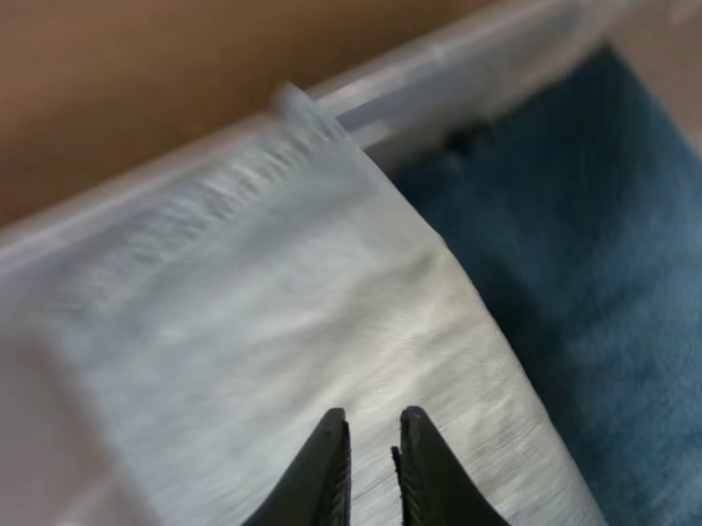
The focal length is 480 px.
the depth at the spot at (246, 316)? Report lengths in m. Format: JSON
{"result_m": 0.19}
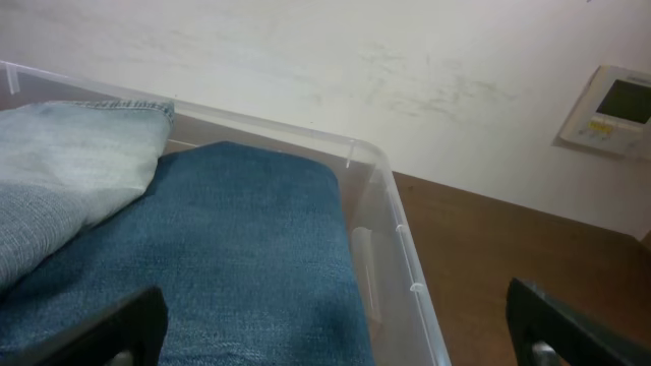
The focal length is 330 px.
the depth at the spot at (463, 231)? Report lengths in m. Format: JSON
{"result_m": 0.50}
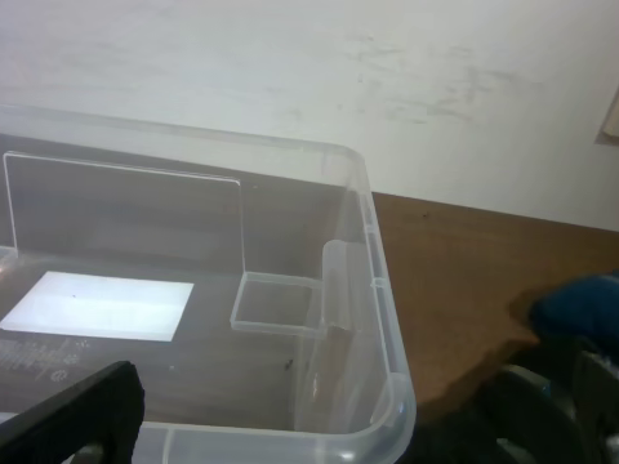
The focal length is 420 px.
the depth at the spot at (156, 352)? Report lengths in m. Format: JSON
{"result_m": 0.31}
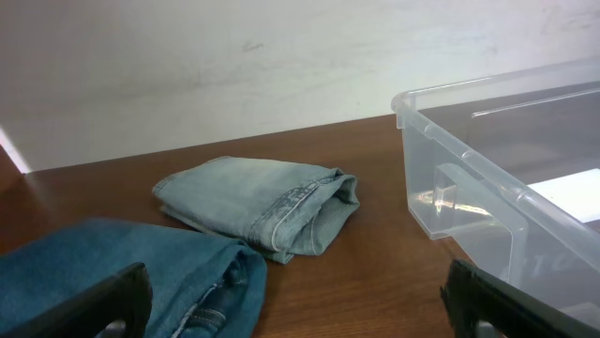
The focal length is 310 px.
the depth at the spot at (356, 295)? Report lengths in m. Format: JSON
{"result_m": 0.28}
